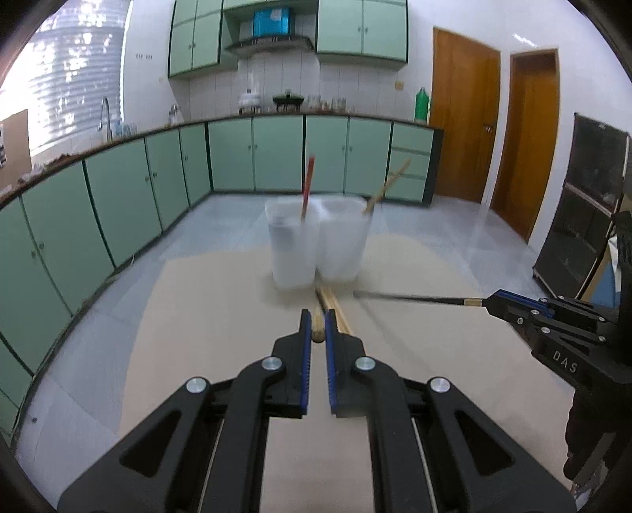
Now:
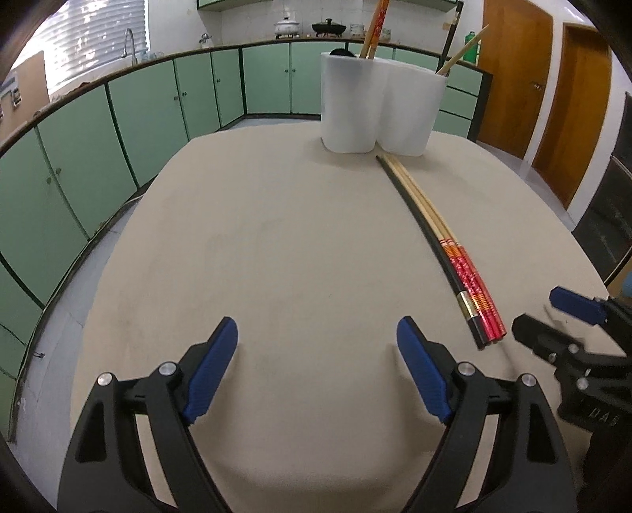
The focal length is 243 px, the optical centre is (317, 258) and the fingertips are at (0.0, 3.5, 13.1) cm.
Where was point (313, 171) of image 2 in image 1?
[262, 314]
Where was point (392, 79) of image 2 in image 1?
[323, 230]
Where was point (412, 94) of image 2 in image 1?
[341, 237]
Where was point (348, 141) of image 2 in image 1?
[291, 281]
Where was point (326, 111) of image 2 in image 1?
[273, 260]
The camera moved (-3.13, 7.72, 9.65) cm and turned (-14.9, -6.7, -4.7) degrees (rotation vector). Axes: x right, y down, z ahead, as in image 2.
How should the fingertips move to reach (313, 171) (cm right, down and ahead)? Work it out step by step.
Match in image 1: (262, 314)
Lens distortion: too large to triangulate
Depth by eye: about 24.6 cm
Right of the camera: about -0.5 cm
Down from the camera: about -9.3 cm
Offset = (right, down, depth) - fingertips = (-0.5, -9.3, 24.6) - (0.0, 3.5, 13.1) = (-0.5, -12.8, 11.5) cm
Is that point where the fingertips would close? no
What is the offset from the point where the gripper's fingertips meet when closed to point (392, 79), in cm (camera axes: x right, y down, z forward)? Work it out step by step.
Match in image 1: (323, 230)
Lens distortion: too large to triangulate
Depth by eye: about 20.1 cm
Right of the camera: about 8.1 cm
Down from the camera: about -19.5 cm
Offset = (right, down, depth) - fingertips = (8.1, -19.5, 20.1) - (0.0, 3.5, 13.1) = (8.1, -23.0, 7.0) cm
Is that point where the fingertips would close? no
